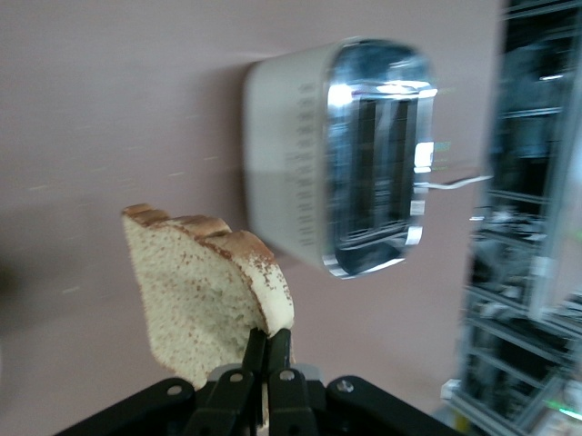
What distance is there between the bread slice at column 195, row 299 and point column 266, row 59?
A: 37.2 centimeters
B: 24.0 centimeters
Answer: A
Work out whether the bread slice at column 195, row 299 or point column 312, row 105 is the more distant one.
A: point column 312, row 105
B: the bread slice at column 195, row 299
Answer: A
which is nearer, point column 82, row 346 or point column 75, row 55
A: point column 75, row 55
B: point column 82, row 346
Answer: A
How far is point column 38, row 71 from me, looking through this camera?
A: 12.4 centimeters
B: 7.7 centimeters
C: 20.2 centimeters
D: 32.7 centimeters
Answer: D
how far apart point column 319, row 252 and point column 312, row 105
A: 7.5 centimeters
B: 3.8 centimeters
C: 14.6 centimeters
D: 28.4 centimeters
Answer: C
